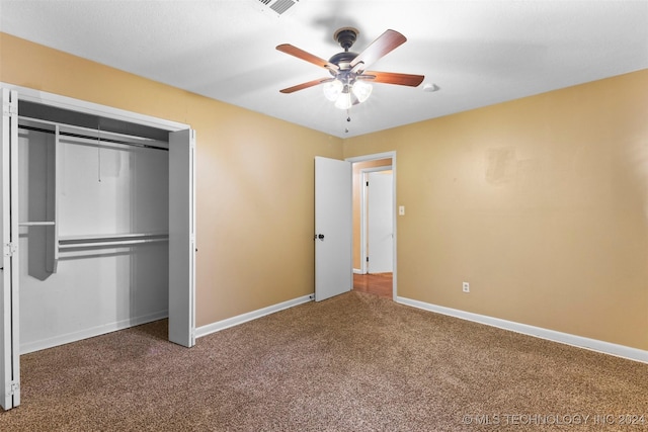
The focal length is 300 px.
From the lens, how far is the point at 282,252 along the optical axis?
13.2 feet

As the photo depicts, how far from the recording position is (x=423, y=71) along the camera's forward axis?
2600 mm

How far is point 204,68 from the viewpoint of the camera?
2.57 metres

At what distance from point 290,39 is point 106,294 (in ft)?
10.7

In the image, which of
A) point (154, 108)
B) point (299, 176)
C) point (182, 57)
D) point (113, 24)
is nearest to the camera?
point (113, 24)

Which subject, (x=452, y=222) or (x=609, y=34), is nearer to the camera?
(x=609, y=34)

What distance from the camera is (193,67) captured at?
255 centimetres

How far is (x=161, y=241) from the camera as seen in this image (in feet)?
12.2

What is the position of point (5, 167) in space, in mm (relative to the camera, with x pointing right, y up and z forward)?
(-2048, 313, 1906)

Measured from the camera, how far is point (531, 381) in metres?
2.27

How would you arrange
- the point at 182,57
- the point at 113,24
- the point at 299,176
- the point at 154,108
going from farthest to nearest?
the point at 299,176 > the point at 154,108 > the point at 182,57 > the point at 113,24

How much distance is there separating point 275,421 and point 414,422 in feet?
2.83

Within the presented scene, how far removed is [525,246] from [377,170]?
328 centimetres

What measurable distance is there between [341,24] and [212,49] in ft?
3.35

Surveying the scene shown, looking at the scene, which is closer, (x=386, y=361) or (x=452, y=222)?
(x=386, y=361)

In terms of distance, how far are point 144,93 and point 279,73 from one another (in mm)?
1296

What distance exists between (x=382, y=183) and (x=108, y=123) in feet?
15.7

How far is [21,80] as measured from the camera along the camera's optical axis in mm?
2141

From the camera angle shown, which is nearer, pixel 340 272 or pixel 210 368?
pixel 210 368

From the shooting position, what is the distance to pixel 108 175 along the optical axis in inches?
131

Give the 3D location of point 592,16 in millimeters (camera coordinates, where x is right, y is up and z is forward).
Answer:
(1699, 1261, 1873)

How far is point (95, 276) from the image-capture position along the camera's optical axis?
3.23 metres

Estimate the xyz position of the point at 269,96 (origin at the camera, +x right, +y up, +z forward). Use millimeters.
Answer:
(-582, 1283, 3184)
